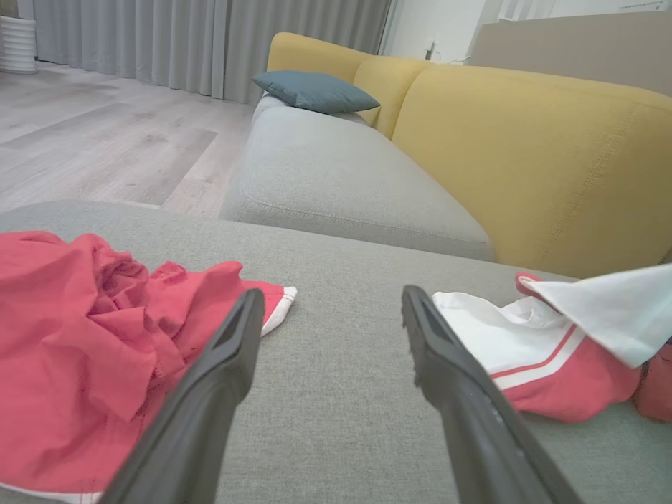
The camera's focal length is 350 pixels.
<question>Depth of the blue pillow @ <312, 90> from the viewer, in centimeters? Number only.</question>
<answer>160.0</answer>
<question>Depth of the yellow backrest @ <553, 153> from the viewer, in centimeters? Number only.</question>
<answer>68.1</answer>
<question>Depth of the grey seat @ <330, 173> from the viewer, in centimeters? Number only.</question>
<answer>74.9</answer>
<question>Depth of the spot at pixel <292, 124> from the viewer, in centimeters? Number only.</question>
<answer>113.1</answer>
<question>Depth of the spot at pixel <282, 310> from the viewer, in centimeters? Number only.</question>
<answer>28.4</answer>
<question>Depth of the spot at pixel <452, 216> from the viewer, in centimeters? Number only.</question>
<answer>74.8</answer>
